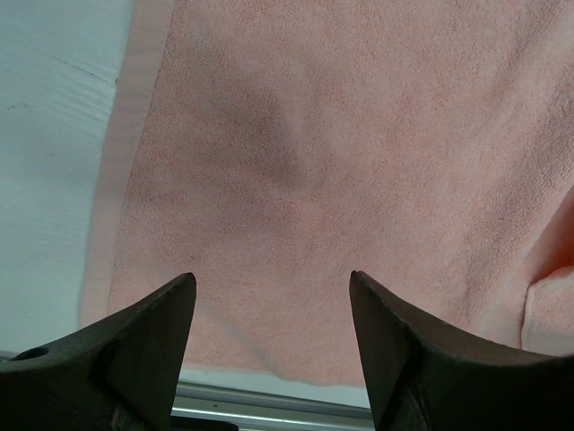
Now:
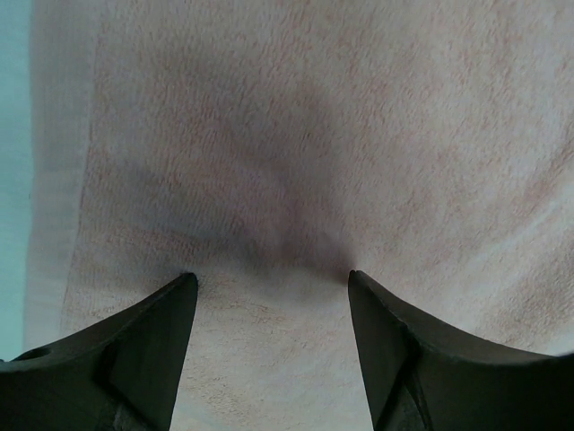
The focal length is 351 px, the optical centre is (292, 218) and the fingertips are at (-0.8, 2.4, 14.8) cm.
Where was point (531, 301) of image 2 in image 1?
[510, 197]
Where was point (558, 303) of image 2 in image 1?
[531, 194]
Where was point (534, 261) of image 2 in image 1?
[507, 160]
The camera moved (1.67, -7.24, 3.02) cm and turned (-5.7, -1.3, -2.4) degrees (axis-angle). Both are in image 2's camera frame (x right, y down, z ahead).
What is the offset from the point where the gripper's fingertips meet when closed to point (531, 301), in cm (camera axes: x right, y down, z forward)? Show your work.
Match in image 1: (510, 197)
Lens distortion: small
Without the rotation = (510, 197) rotated by (5.7, 1.3, 2.4) degrees = (525, 171)
Disparity in y = 171 - 301 = -130 px
Pixels from centre = 171 - 218 = -47 px
Depth = (focal length * move down - pixels from centre * move ahead) / disparity = (351 * (-7.24) - (-47) * 3.02) / (-130) = (-2541.24 - (-141.94)) / (-130) = -2399.3 / (-130) = 18.5 cm
Right of the camera: about 12.8 cm
Down from the camera: about 4.4 cm
From the fingertips = (right, down, depth) - fingertips = (12.8, 4.4, 18.5) - (-0.8, 2.4, 14.8) = (13.6, 2.0, 3.7) cm
Between the fingers? no
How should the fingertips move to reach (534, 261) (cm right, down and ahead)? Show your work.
Match in image 1: (507, 160)
Lens distortion: small
Without the rotation = (507, 160) rotated by (5.7, 1.3, 2.4) degrees = (526, 132)
Disparity in y = 132 - 261 = -129 px
Pixels from centre = 132 - 218 = -86 px
Depth = (focal length * move down - pixels from centre * move ahead) / disparity = (351 * (-7.24) - (-86) * 3.02) / (-129) = (-2541.24 - (-259.72)) / (-129) = -2281.52 / (-129) = 17.7 cm
Right of the camera = (x - centre x) * depth / focal length = (534 - 292) * 17.7 / 351 = 12.2 cm
Down from the camera = (y - centre y) * depth / focal length = (261 - 218) * 17.7 / 351 = 2.2 cm
From the fingertips = (right, down, depth) - fingertips = (12.2, 2.2, 17.7) - (-0.8, 2.4, 14.8) = (13.0, -0.2, 2.9) cm
Between the fingers? no
